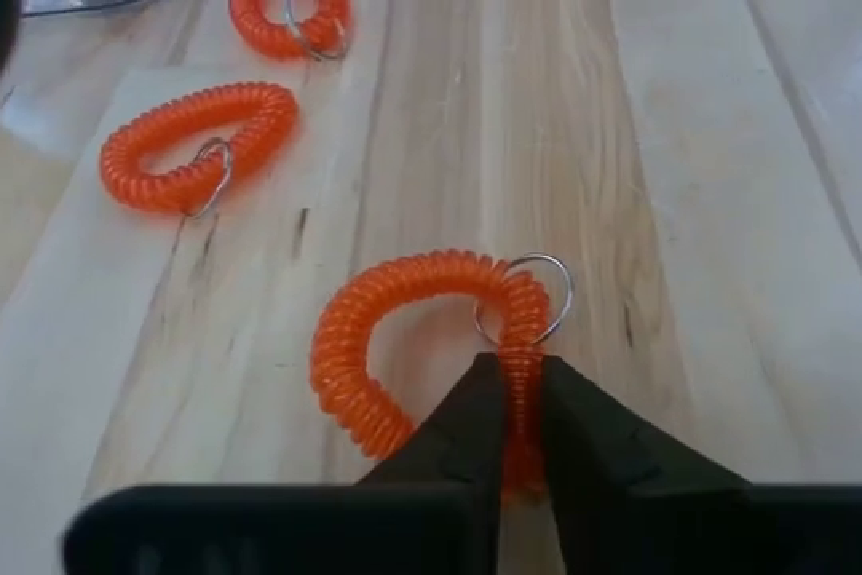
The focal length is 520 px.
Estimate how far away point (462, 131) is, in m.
0.12
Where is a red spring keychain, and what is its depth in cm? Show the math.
Position in the image: (182, 190)
Edges: (115, 197), (290, 95)
Apparent size = sqrt((290 - 115)^2 + (197 - 95)^2) = 203 px
Real size ≈ 4.8 cm
Distance from the camera = focal length * real size / apparent size = 520 * 4.8 / 203 = 12.3 cm
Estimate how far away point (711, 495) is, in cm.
4.2
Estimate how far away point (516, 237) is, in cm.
10.6
